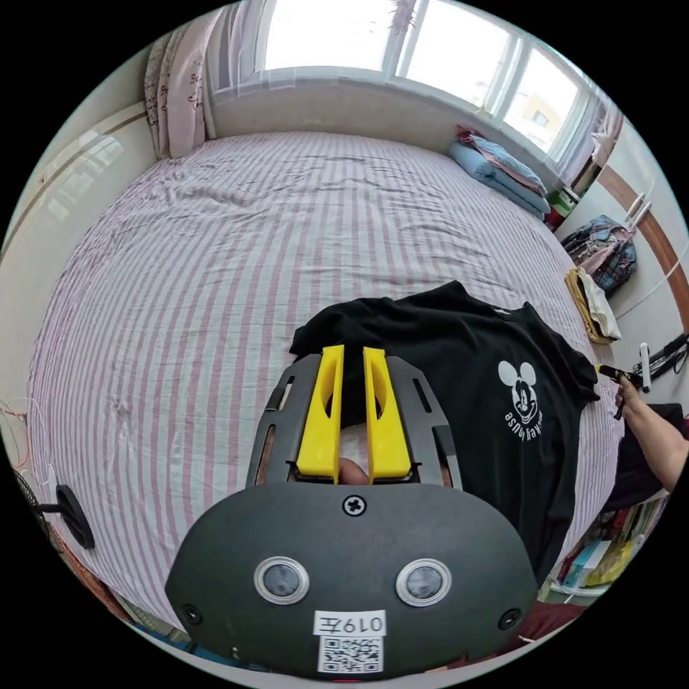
What's the depth to pixel (214, 308)?
321 mm
Is pixel (409, 235) more remote from the camera than pixel (191, 479)? (yes/no)
yes
Tell me which of pixel (191, 216) and pixel (175, 283) sits nearer to the lens.
pixel (175, 283)
Measured from the camera, is pixel (293, 213) farther than pixel (456, 397)? (yes/no)
yes
what's the real distance pixel (214, 308) to pixel (175, 283)
144 mm
How far are pixel (293, 213) and pixel (191, 479) from each other?
602 mm
